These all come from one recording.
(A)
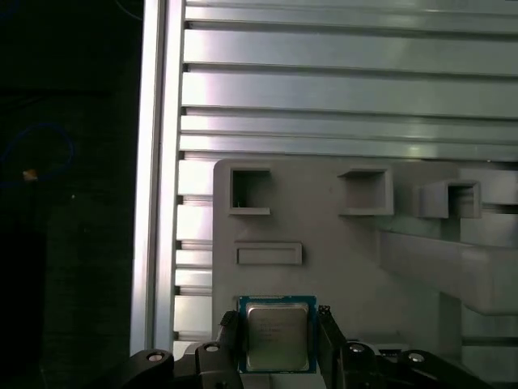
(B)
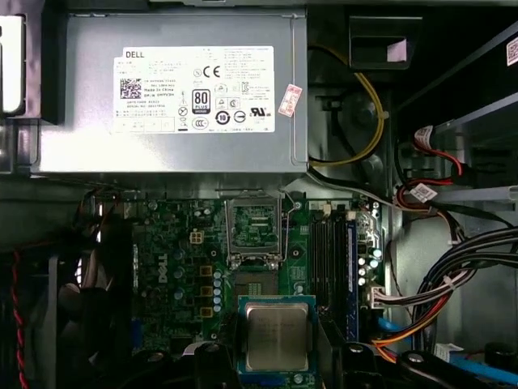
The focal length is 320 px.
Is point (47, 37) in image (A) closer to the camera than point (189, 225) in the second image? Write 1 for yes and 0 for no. 0
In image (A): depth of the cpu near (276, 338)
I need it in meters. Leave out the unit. 0.149
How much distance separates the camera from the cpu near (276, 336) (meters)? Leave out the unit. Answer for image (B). 0.150
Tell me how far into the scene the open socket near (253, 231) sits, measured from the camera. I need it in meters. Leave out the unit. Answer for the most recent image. 0.292
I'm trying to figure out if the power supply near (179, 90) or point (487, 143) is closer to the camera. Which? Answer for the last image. power supply near (179, 90)
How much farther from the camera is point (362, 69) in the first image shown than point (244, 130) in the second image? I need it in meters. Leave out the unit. 0.138
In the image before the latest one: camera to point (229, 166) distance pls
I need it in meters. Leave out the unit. 0.243
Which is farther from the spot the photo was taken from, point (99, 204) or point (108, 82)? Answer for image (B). point (99, 204)
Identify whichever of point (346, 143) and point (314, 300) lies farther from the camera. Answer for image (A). point (346, 143)
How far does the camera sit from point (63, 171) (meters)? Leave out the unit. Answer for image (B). 0.152
